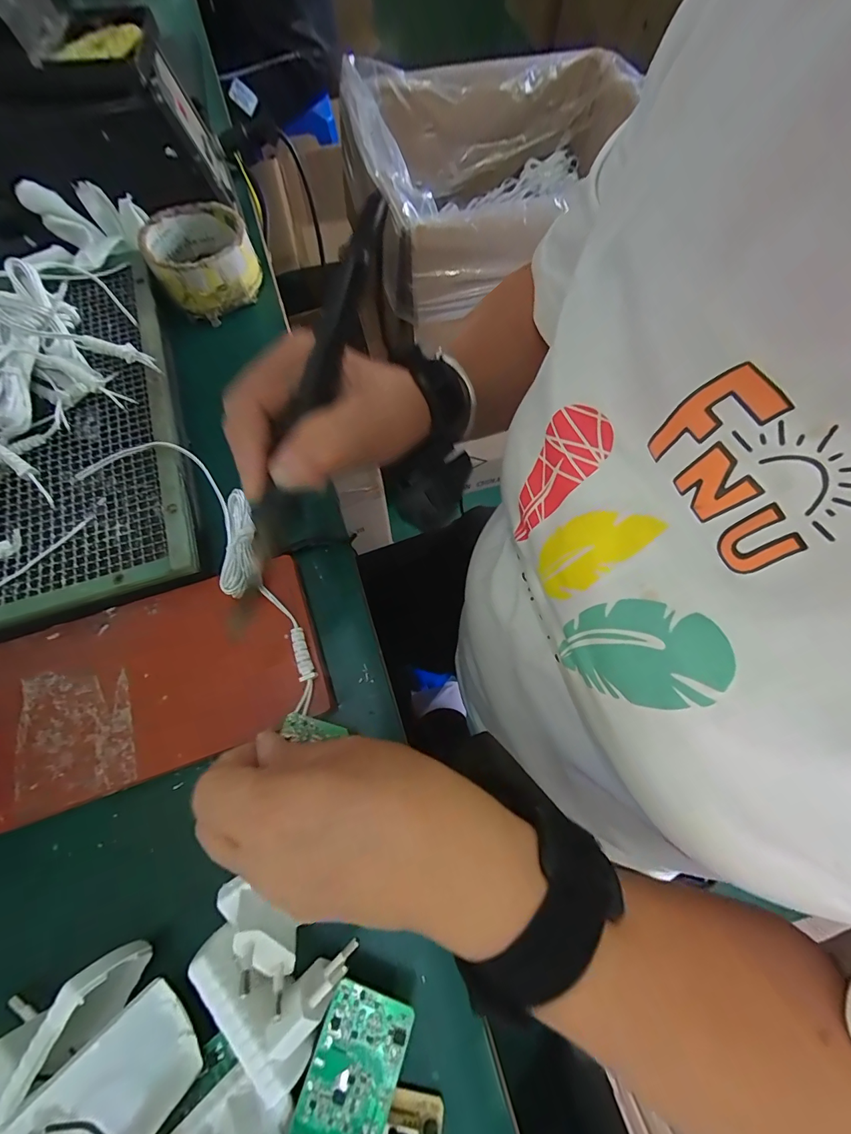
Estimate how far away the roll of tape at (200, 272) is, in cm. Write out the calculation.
Edge pixels: (173, 207), (236, 309)
Real size ≈ 10.0 cm
Size in the image = √((236 - 173)² + (309 - 207)²) = 120 px
Focal length ≈ 430 px
Depth = focal length × real size / size in the image = 430 × 10.0 / 120 = 35.8 cm
